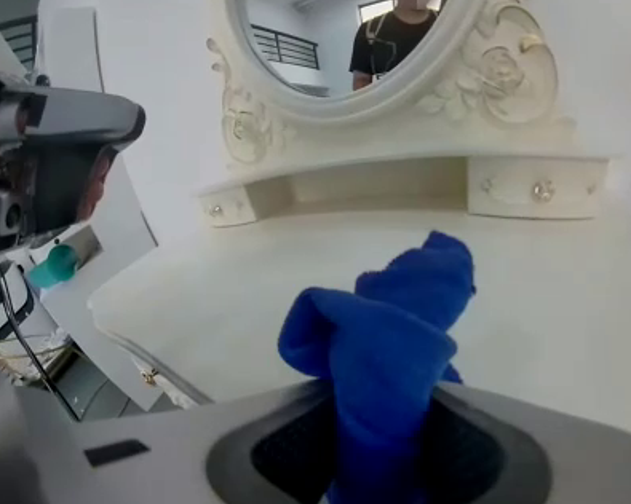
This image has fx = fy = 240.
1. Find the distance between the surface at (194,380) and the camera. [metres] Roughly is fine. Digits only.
0.17
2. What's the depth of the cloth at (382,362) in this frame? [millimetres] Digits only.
69
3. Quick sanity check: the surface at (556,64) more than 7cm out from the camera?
yes
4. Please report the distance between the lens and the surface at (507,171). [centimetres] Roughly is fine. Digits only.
20
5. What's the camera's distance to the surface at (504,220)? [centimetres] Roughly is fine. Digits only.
23
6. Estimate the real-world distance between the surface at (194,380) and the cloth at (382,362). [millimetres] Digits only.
169
